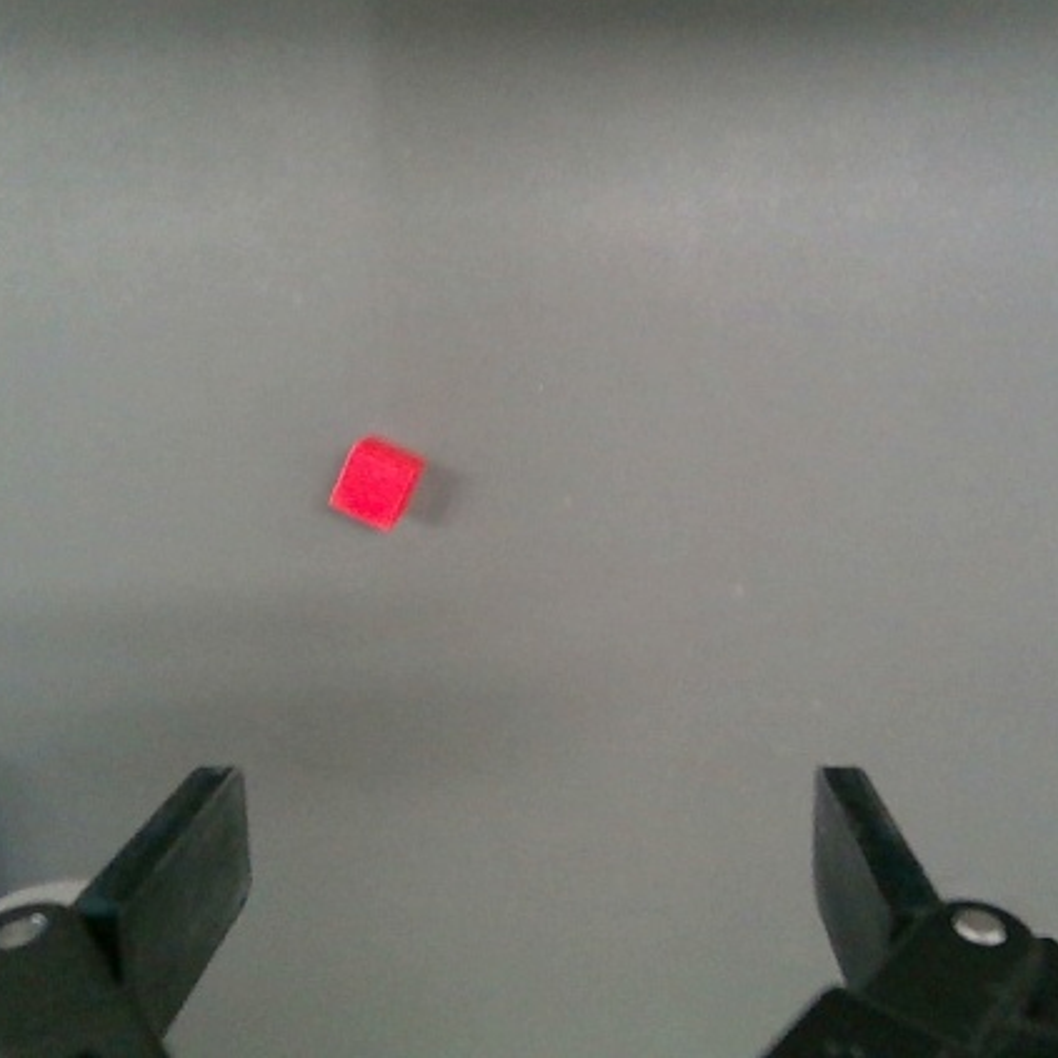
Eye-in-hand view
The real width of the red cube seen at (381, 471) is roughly 0.038 m.
